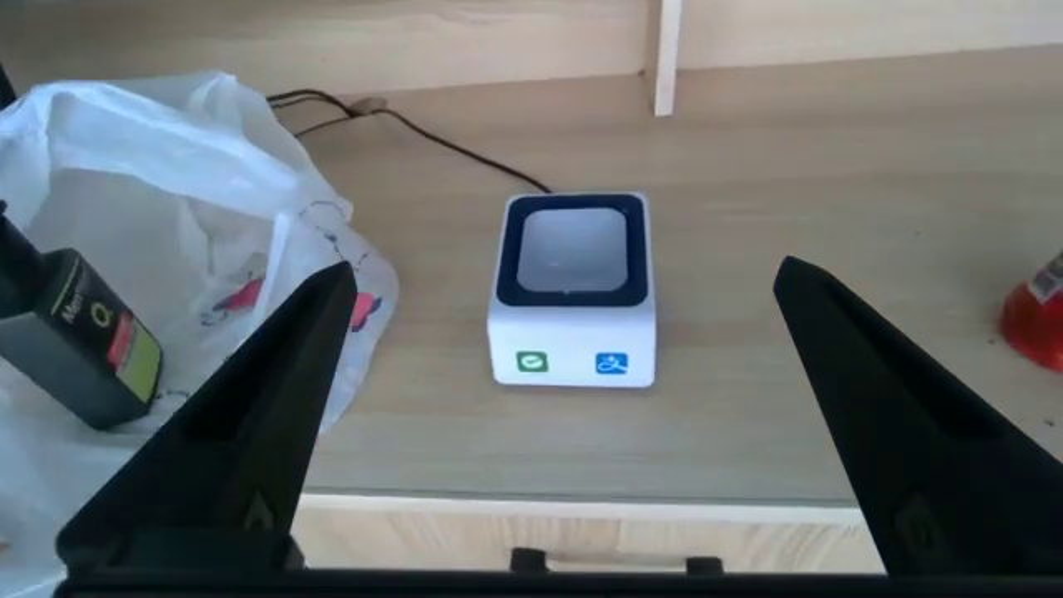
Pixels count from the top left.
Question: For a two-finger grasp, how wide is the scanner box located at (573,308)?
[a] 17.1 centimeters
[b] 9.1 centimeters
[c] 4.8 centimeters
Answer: [b] 9.1 centimeters

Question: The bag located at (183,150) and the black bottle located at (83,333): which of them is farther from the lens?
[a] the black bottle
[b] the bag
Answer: [b] the bag

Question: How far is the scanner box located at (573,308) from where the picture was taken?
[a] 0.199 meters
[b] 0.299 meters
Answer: [b] 0.299 meters

